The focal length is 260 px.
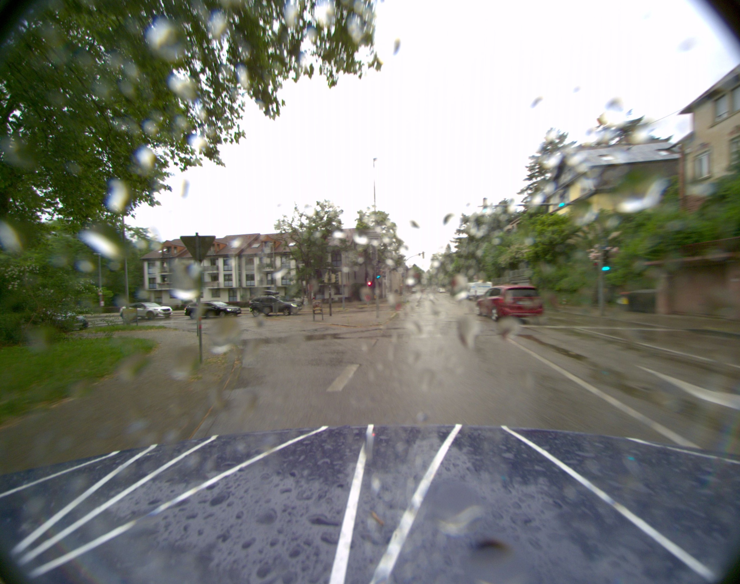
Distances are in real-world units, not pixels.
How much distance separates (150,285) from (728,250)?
66522mm

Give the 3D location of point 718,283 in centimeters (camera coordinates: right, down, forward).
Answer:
(1335, -42, 999)

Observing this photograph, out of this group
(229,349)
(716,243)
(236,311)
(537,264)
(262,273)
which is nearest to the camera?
(229,349)

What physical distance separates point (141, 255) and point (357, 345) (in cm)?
6720

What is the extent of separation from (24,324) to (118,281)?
5166 cm

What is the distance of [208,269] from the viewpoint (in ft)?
145

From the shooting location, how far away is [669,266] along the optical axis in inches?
441

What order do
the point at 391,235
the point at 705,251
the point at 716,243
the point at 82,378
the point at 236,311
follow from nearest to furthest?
the point at 82,378
the point at 716,243
the point at 705,251
the point at 236,311
the point at 391,235

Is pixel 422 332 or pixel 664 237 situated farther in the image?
pixel 664 237

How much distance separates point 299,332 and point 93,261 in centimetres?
5280

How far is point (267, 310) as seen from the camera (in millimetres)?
21352

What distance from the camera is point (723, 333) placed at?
8212 mm

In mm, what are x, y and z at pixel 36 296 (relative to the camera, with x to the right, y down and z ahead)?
(-13043, 66, 10107)

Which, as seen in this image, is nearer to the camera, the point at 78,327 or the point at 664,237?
the point at 78,327

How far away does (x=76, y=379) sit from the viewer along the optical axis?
5.35m

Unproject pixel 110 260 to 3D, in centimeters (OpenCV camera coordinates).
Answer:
(-4823, -639, 4807)

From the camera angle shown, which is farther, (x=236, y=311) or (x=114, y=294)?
(x=114, y=294)

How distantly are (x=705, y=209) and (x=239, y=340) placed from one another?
2396cm

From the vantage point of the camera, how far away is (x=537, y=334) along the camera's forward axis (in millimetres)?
8982

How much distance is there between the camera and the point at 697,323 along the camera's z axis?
10246 millimetres

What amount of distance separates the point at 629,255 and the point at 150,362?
2189 cm

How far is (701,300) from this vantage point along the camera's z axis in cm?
1061

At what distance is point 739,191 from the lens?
11375mm
